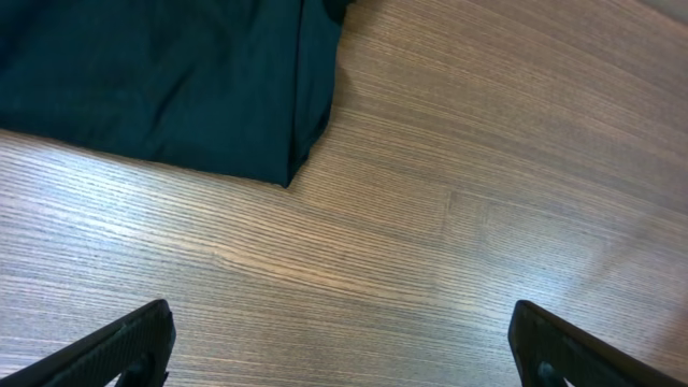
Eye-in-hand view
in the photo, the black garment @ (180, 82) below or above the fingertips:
above
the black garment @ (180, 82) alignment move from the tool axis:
left 9.7 cm, up 4.2 cm
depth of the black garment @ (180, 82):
20.6 cm
